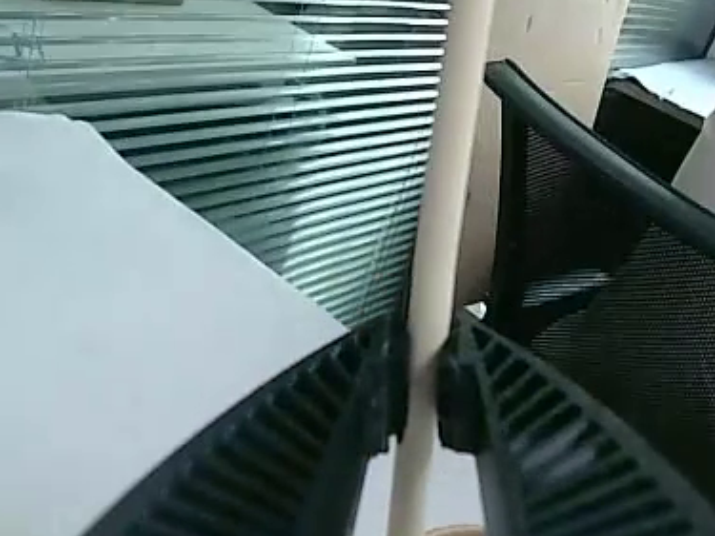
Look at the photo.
**which is nearer, the spot at pixel (267, 453) or the spot at pixel (21, 430)**
the spot at pixel (267, 453)

**Which one's nearer, the spot at pixel (96, 391) or the spot at pixel (555, 441)?**
the spot at pixel (555, 441)

**Tell me how far into the scene the spot at pixel (201, 460) sits, measured from the camera.**
0.101 m

**What is the distance between the camera and the spot at pixel (27, 298)?**
0.563 m

**How far are the spot at pixel (555, 441) and the spot at pixel (96, 391) from each other?**
0.443 m

**distance camera the spot at pixel (279, 210)**
1.170 m

**How long would a straight line from the spot at pixel (279, 210) to the spot at pixel (267, 453) be?**
1.076 m

